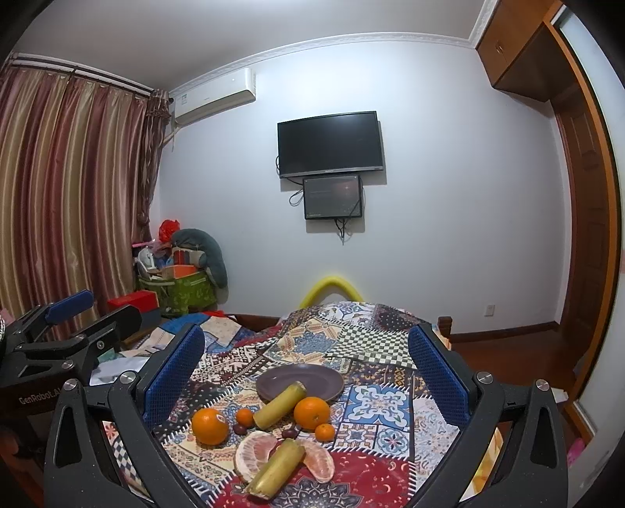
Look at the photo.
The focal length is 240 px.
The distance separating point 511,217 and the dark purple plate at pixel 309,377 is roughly one hundred eighty centimetres.
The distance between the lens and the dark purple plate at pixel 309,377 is fifty-three centimetres.
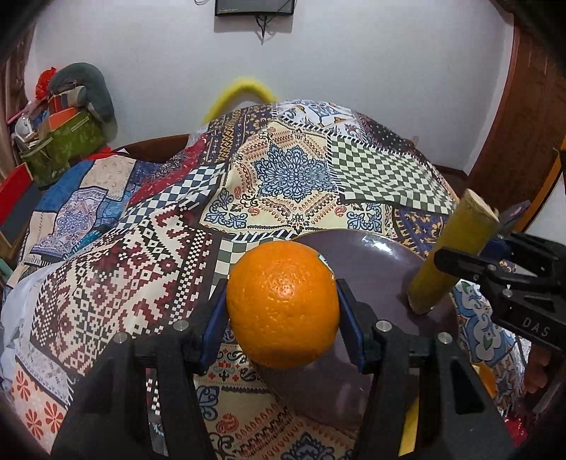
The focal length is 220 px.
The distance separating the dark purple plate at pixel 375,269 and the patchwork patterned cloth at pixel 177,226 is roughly twenty-one centimetres.
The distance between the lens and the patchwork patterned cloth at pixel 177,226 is twenty-two centimetres.
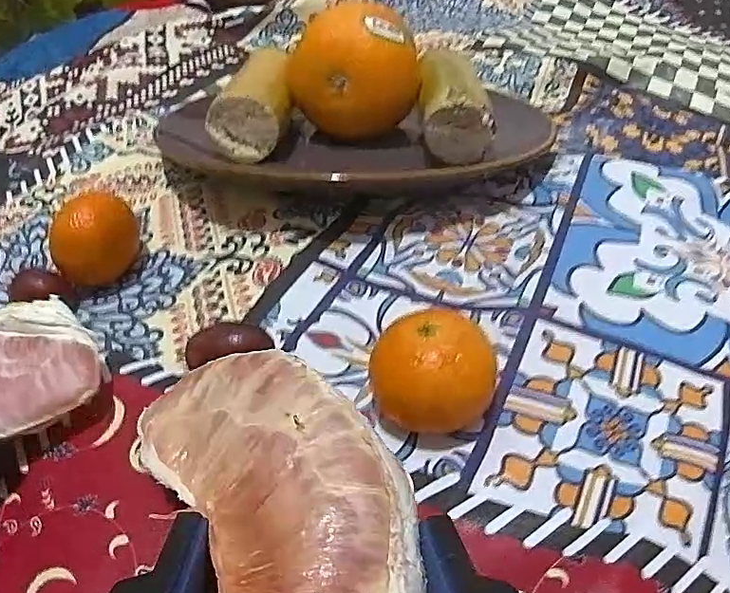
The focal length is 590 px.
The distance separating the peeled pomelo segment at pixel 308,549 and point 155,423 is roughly six centimetres.
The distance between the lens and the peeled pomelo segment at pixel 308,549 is ten centimetres.
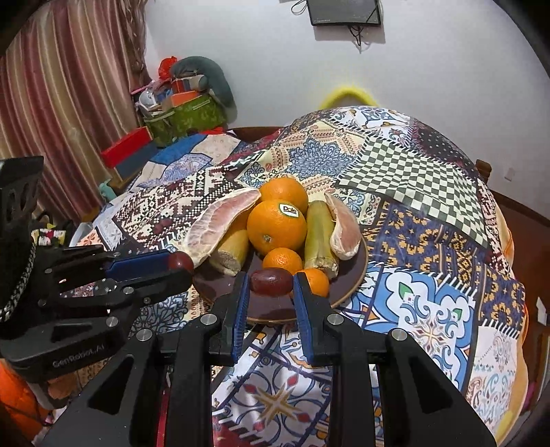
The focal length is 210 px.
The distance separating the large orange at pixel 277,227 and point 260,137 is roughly seventy-seven centimetres.
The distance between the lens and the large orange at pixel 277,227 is twenty centimetres.
